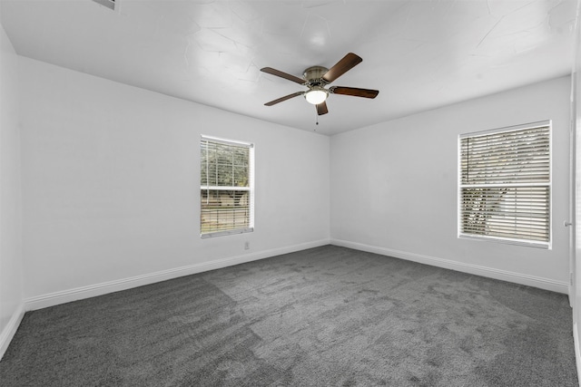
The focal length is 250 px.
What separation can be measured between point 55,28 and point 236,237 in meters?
3.18

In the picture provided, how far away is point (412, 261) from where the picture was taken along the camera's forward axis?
14.0 ft

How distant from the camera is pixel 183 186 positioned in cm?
362

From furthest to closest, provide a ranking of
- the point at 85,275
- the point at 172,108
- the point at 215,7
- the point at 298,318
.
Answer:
1. the point at 172,108
2. the point at 85,275
3. the point at 298,318
4. the point at 215,7

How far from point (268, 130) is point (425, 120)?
2729 millimetres

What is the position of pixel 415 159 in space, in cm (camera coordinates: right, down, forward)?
(217, -60, 430)

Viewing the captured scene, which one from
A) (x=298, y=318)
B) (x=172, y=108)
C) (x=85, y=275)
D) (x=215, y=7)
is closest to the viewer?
(x=215, y=7)

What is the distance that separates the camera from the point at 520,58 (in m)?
2.51

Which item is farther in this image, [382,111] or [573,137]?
[382,111]

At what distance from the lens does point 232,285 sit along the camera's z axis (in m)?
3.24

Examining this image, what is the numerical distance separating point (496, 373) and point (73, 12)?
13.1 feet

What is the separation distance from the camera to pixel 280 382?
1.57 metres

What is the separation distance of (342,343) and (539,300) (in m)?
2.46

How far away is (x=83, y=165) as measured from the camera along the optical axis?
9.27 feet

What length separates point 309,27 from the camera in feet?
6.63

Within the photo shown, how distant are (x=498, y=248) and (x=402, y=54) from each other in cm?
294

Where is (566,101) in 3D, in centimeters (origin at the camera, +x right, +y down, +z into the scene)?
(326, -110, 293)

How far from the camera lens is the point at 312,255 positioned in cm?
477

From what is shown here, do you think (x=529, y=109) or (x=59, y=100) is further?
(x=529, y=109)

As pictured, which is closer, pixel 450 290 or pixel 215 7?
pixel 215 7

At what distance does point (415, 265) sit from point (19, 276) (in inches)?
196

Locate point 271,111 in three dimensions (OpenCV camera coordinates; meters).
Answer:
(-0.30, -1.34, 4.04)

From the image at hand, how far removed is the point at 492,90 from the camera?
3.29 meters
